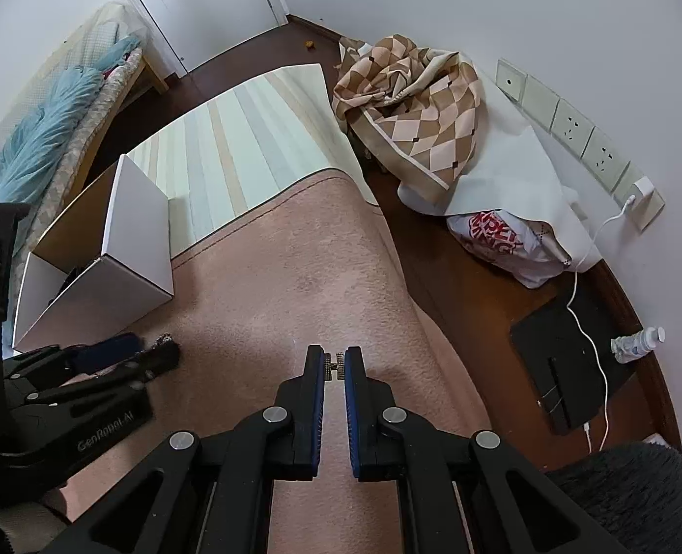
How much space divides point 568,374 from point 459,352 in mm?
235

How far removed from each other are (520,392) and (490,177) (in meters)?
0.407

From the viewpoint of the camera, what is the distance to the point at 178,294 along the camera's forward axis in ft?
0.654

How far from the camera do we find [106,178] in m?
0.198

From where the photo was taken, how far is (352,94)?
1.927 feet

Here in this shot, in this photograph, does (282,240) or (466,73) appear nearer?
(282,240)

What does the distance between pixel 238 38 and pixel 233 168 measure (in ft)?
7.380

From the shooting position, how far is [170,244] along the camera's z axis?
225 millimetres

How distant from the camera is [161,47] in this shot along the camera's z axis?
1392 millimetres

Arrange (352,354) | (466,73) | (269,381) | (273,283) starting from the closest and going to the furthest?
(352,354), (269,381), (273,283), (466,73)

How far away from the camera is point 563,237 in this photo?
38.0 cm

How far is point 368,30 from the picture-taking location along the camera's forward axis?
2.872ft

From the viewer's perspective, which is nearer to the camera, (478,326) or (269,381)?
(269,381)

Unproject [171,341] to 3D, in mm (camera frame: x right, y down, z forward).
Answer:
(-115, 43, 179)

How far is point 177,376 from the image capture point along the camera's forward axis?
0.564 ft

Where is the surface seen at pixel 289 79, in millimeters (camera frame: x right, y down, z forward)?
(-61, -242, 311)

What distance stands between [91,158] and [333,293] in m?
1.077

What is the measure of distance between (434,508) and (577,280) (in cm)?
67.7

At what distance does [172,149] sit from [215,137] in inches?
2.80

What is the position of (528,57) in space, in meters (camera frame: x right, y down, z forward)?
(0.358, -0.413, 0.375)

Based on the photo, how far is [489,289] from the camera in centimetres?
57.3

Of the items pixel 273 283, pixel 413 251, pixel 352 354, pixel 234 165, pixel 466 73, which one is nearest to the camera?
pixel 352 354

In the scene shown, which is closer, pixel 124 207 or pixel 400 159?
pixel 124 207
